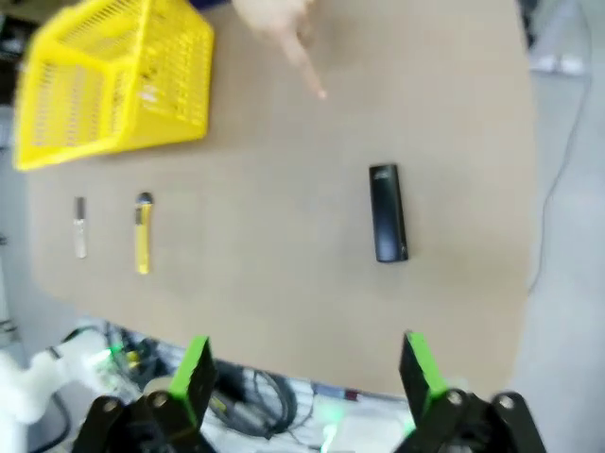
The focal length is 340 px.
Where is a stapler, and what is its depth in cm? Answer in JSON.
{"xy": [387, 213], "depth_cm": 36.7}
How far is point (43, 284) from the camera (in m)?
0.776
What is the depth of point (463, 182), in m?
0.373
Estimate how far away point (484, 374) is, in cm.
38.1
